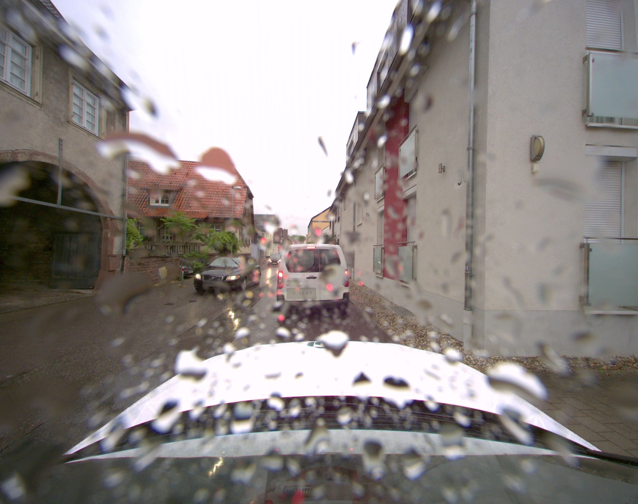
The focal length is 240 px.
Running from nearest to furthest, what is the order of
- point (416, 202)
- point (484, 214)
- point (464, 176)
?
point (484, 214), point (464, 176), point (416, 202)

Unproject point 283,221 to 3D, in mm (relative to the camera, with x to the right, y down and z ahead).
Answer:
(-950, -669, 5645)

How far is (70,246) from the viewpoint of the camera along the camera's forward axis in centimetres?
817

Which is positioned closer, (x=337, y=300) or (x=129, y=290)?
(x=337, y=300)

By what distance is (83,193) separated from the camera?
8378 millimetres

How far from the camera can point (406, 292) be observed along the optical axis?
6.52m

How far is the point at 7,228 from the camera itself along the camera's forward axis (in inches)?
317

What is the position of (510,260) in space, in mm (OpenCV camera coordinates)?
(2909, 154, 3711)

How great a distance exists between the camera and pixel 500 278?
3.68m

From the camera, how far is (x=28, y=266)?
8138 mm

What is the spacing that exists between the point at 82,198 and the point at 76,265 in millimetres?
2284

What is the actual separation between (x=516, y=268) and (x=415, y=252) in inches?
94.4

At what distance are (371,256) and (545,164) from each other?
6.87 metres

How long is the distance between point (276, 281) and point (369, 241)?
20.0ft

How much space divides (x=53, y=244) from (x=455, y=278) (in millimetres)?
12408

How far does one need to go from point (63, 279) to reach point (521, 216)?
1272 cm

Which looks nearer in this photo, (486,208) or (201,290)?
(486,208)

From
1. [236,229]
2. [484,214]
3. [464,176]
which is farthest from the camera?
[236,229]

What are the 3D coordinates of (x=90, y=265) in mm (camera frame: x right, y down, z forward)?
(-8028, 495, 8239)

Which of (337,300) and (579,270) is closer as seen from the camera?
(579,270)

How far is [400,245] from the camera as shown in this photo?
6953 millimetres

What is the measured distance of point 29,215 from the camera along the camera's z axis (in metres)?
8.13

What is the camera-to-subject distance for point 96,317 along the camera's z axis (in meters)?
5.31
